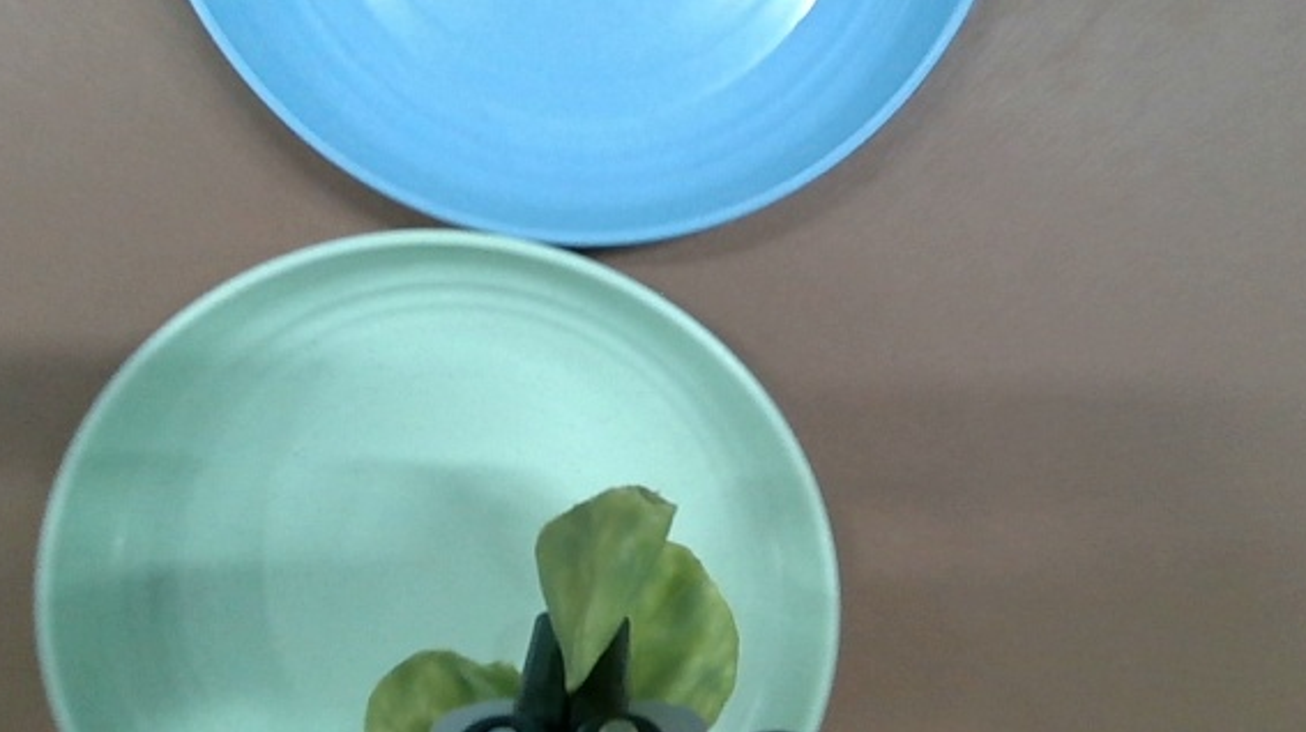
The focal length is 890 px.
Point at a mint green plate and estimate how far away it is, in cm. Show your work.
Location: (305, 491)
Edge pixels: (41, 560), (803, 459)
Apparent size = sqrt((803 - 41)^2 + (560 - 459)^2) = 769 px
Actual size ≈ 18.3 cm
Distance = focal length * actual size / apparent size = 890 * 18.3 / 769 = 21.2 cm
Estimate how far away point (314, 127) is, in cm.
20.2
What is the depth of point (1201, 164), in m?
0.24
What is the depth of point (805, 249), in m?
0.24
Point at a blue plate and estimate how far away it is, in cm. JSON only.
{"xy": [567, 8], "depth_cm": 21.9}
